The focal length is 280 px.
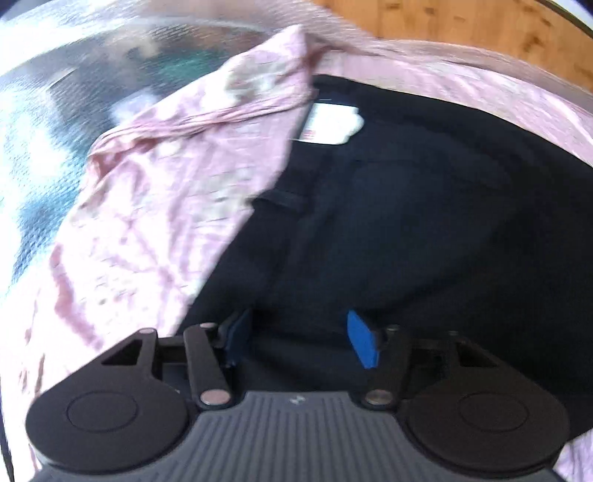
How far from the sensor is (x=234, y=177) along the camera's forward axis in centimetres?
23.4

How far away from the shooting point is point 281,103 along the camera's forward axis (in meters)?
0.286

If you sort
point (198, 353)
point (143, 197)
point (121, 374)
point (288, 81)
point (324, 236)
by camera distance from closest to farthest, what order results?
point (121, 374)
point (198, 353)
point (324, 236)
point (143, 197)
point (288, 81)

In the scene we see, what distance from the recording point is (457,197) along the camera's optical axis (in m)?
0.195

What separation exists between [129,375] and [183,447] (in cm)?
3.2

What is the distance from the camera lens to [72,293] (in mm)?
183

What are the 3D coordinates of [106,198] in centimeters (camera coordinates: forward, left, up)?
(23.9, 21.2, 5.2)

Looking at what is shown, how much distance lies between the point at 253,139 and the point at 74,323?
0.245 meters

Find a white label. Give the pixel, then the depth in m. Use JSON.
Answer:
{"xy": [329, 122], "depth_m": 0.257}

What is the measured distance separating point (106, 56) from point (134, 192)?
0.261m

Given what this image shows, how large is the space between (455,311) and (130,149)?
34.7 centimetres

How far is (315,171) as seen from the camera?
0.225m

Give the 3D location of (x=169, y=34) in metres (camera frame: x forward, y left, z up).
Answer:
(0.290, 0.206, 0.325)

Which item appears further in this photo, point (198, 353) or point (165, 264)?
point (165, 264)

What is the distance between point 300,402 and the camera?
0.055 m

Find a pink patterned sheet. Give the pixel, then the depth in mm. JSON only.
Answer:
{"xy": [141, 230], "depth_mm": 212}

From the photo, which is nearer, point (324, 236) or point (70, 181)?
point (324, 236)

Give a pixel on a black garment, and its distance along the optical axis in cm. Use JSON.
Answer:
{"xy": [389, 222], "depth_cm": 18.2}

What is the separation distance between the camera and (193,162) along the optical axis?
251 millimetres

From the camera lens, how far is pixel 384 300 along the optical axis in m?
0.157
